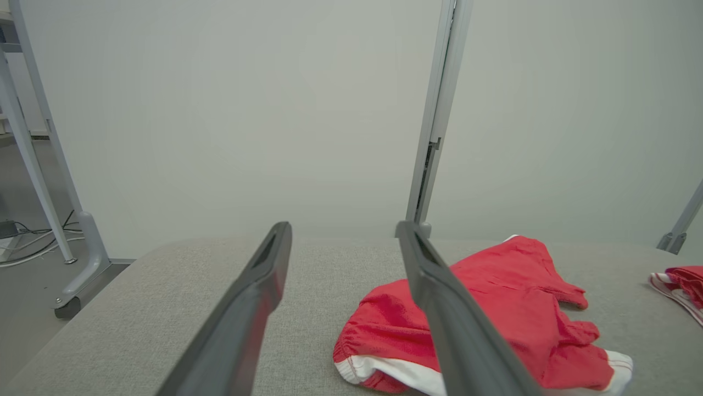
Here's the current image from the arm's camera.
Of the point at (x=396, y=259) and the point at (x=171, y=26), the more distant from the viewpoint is the point at (x=171, y=26).
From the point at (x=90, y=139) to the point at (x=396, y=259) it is 33.2 inches.
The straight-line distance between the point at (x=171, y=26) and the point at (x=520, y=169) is 39.0 inches.
